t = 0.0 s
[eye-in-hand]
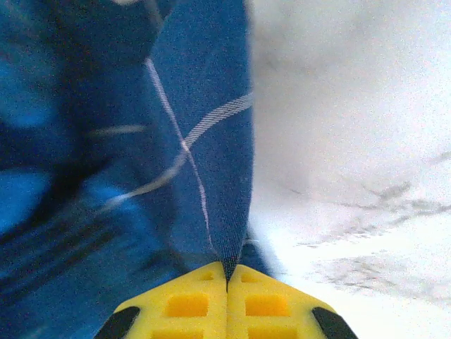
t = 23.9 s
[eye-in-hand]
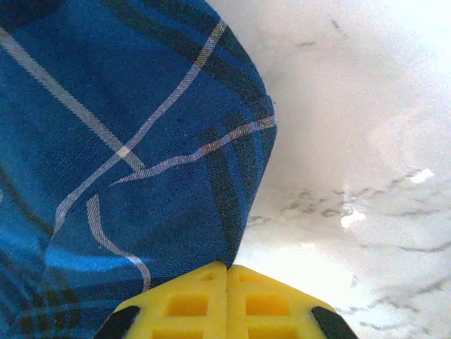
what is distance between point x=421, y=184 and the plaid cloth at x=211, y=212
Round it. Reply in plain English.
Straight line: 3 inches.

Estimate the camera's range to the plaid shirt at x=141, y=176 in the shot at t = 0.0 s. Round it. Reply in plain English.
Estimated at 8 inches.

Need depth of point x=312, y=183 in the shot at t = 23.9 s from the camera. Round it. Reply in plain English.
About 4 inches from the camera.

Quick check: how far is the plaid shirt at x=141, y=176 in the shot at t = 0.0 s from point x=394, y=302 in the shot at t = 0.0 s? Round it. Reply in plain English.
7 inches

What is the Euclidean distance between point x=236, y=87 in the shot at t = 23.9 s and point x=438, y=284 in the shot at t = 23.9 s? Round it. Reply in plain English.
Estimated: 4 inches.

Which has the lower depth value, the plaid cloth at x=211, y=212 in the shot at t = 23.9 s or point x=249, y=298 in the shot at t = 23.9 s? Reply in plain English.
Point x=249, y=298 in the shot at t = 23.9 s is closer to the camera.

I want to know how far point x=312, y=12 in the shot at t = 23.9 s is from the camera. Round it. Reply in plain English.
It's about 4 inches away.

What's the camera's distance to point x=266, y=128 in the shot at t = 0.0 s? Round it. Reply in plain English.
Approximately 6 inches.

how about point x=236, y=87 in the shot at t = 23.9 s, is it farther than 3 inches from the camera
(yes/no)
Yes.

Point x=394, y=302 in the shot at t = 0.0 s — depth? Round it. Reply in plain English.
It's roughly 6 inches from the lens.

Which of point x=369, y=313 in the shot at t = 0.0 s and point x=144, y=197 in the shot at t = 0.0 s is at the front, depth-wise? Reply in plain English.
The closer one is point x=369, y=313 in the shot at t = 0.0 s.

